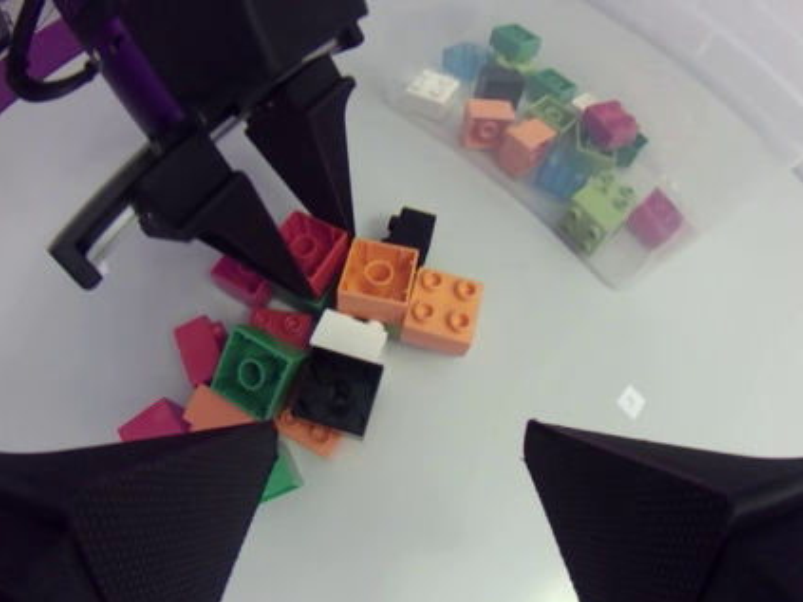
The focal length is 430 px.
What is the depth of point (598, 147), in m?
0.189
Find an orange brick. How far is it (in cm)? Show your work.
Position in the image: (447, 297)
Edge pixels: (434, 348), (452, 276)
Apparent span = √((452 − 434)² + (348 − 276)²) = 74 px
Actual span ≈ 3.4 cm
Depth = focal length × actual span ÷ apparent span = 430 × 3.4 ÷ 74 = 19.8 cm
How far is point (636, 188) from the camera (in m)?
0.187
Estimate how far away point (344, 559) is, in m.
0.184
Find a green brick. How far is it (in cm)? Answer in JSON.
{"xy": [513, 40], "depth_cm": 17.7}
